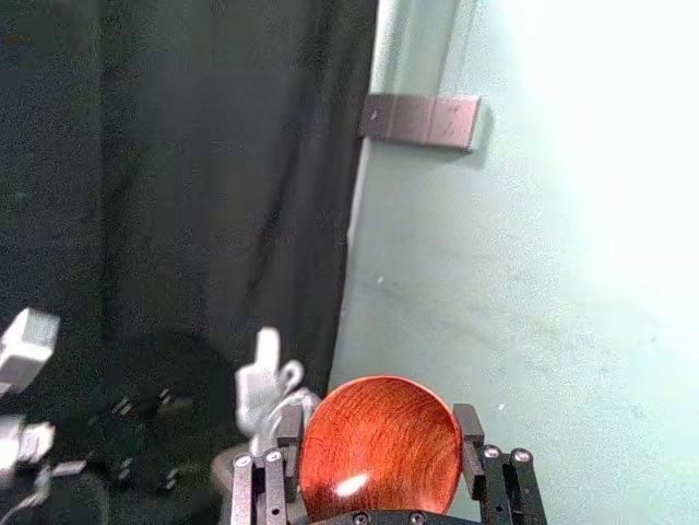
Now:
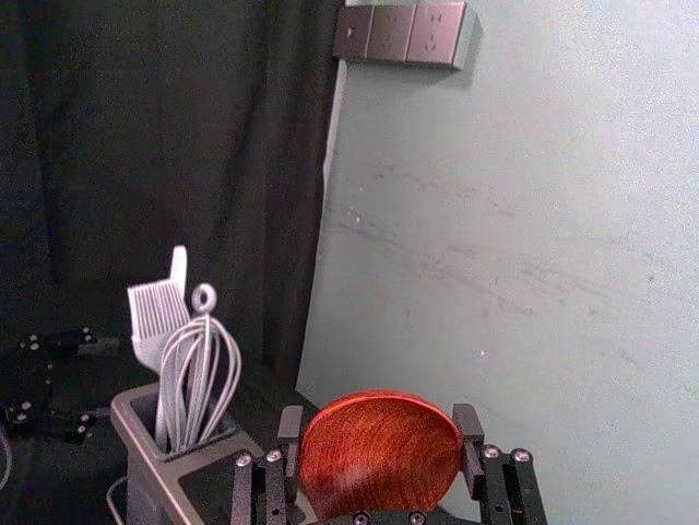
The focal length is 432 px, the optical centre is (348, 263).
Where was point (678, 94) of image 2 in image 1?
[666, 182]
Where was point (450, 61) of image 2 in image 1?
[466, 145]
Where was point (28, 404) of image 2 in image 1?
[128, 461]
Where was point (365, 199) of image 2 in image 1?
[386, 261]
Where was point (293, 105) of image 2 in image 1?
[321, 178]
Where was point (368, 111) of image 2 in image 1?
[389, 182]
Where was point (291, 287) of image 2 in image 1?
[316, 342]
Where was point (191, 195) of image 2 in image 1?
[228, 258]
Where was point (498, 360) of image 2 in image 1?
[516, 414]
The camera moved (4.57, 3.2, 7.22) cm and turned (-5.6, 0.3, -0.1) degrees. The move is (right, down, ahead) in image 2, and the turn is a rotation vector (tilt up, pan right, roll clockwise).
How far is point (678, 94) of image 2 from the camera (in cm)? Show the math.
Match in image 1: (666, 182)
Lens distortion: small
With the camera's turn undone = (666, 182) rotated by (5.6, -0.3, 0.1) degrees = (670, 138)
Parallax in y = 138 - 94 = 44 px
Pixels from centre = 138 - 263 = -125 px
Depth = (focal length × move down - pixels from centre × move ahead) / parallax = (432 × 3.2 - (-125) × 7.22) / 44 = (1382.4 - (-902.5)) / 44 = 2284.9 / 44 = 51.9 cm
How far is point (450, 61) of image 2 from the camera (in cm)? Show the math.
Match in image 1: (466, 145)
Lens distortion: small
With the camera's turn undone = (466, 145) rotated by (5.6, -0.3, 0.1) degrees = (468, 99)
Parallax in y = 99 - 61 = 38 px
Pixels from centre = 99 - 263 = -164 px
Depth = (focal length × move down - pixels from centre × move ahead) / parallax = (432 × 3.2 - (-164) × 7.22) / 38 = (1382.4 - (-1184.08)) / 38 = 2566.48 / 38 = 67.5 cm
